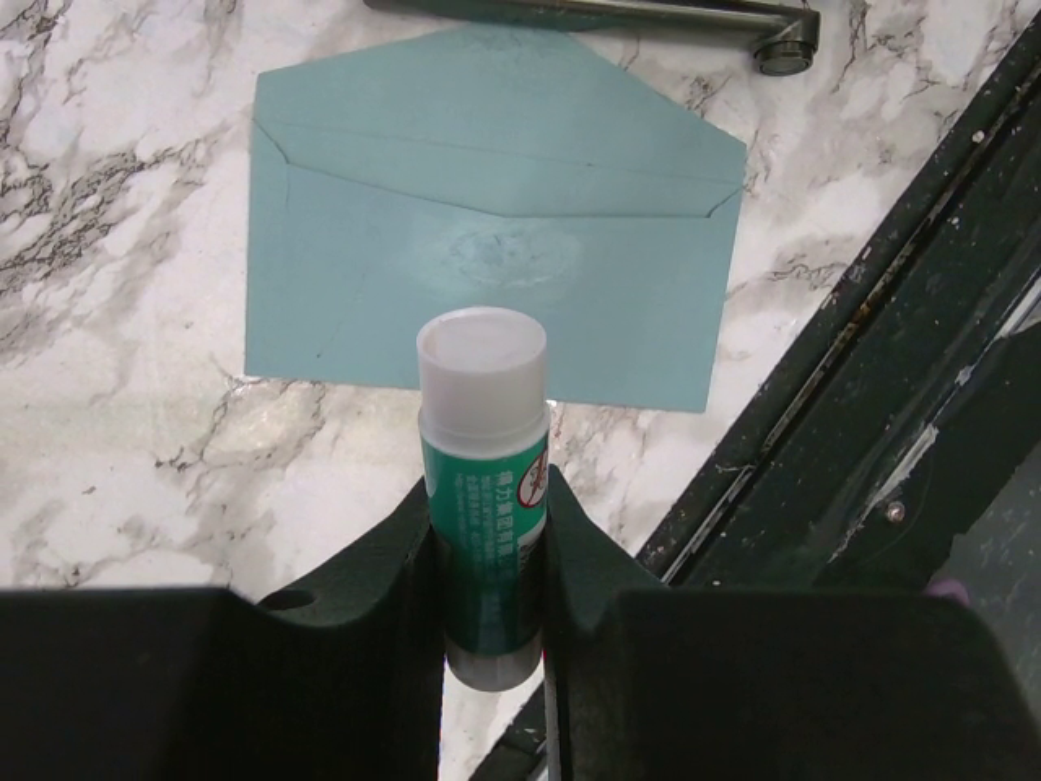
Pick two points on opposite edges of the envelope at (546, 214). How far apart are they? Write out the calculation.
True size ~ 22.0 cm
Endpoints: (250, 191), (733, 230)
Size in pixels = sqrt((733 - 250)**2 + (230 - 191)**2) = 485 px
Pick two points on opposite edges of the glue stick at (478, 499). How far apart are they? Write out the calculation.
True size ~ 1.8 cm
Endpoints: (429, 501), (543, 497)
Size in pixels = sqrt((543 - 429)**2 + (501 - 497)**2) = 114 px
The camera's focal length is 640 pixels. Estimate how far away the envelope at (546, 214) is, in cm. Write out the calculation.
Distance = focal length * true size / size in pixels = 640 * 22.0 / 485 = 29.0 cm
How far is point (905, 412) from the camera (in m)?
0.336
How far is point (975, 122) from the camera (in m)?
0.313
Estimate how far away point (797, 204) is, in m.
0.308
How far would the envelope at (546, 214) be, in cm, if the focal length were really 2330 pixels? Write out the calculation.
Distance = focal length * true size / size in pixels = 2330 * 22.0 / 485 = 105.7 cm
